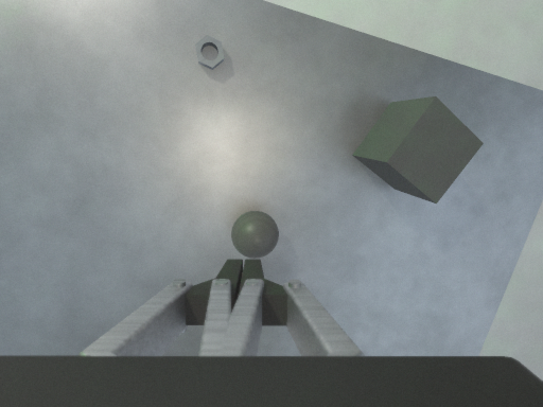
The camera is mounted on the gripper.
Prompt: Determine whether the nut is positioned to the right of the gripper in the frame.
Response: No.

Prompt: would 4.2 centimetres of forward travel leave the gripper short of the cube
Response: Yes.

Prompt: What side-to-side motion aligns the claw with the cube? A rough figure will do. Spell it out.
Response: Right: twelve centimetres.

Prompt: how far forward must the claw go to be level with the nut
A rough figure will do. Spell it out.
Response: Eleven centimetres.

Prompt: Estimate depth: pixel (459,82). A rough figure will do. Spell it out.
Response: Twenty-seven centimetres.

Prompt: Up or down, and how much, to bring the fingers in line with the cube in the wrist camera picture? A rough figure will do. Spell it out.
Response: Up: six centimetres.

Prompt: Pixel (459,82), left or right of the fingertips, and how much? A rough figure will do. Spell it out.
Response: Right: nineteen centimetres.

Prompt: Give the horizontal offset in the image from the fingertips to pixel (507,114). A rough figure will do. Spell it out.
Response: Right: twenty-four centimetres.

